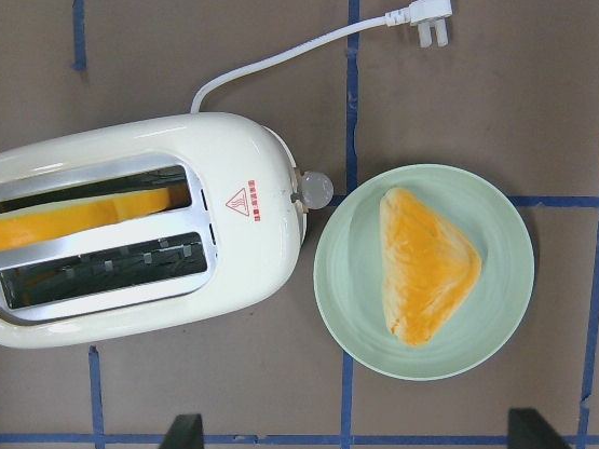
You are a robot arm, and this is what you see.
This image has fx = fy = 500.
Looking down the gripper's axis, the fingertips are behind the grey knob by 0.17 meters.
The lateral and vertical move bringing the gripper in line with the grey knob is 0.01 meters left and 0.07 meters up.
